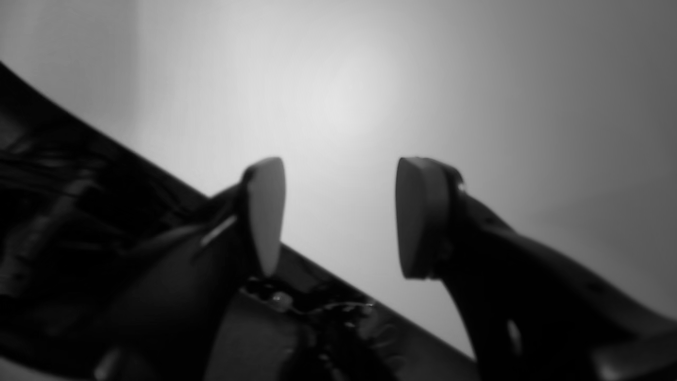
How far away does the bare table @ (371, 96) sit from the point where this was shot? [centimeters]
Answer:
~21.0 cm
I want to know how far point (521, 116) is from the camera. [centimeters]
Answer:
~23.5 cm
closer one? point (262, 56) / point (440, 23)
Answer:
point (262, 56)
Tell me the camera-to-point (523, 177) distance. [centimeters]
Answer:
~22.7 cm
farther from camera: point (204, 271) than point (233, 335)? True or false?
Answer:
false
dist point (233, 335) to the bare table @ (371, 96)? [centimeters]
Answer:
~81.7 cm
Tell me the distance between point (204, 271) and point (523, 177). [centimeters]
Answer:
~23.8 cm
